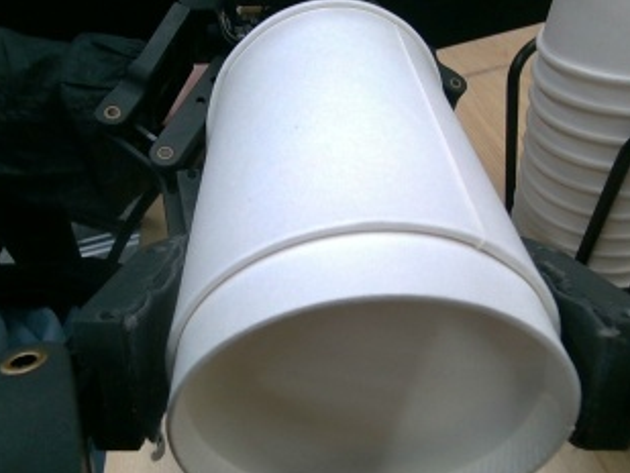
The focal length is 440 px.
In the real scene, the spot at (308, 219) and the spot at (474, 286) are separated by 2.3 cm, point to point.
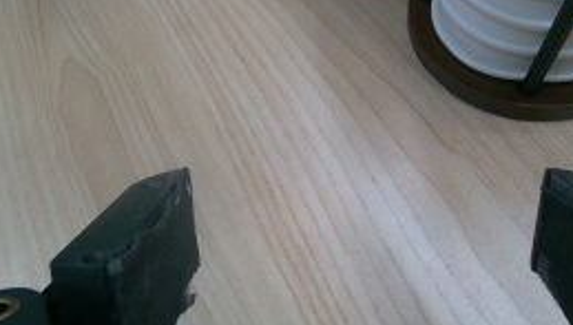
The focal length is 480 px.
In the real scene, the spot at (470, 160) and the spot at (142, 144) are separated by 14.1 cm, point to point.
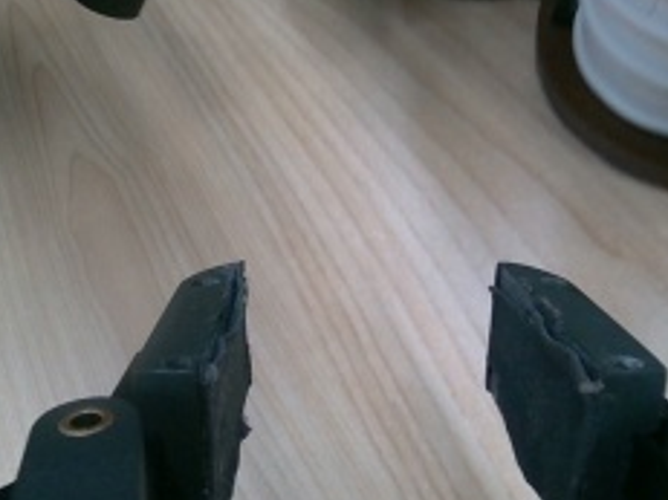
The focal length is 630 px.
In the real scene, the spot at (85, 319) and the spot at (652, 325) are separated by 17.2 cm, point to point.
